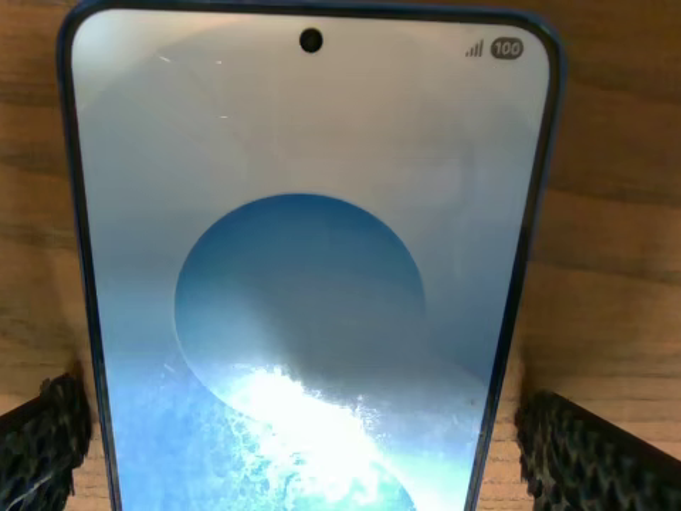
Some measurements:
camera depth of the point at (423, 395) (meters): 0.088
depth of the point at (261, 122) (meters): 0.070
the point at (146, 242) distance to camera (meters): 0.074
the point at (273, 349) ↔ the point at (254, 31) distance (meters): 0.052
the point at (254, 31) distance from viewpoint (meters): 0.067
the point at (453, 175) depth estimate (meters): 0.076
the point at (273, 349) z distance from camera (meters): 0.082
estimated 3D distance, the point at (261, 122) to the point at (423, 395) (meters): 0.057
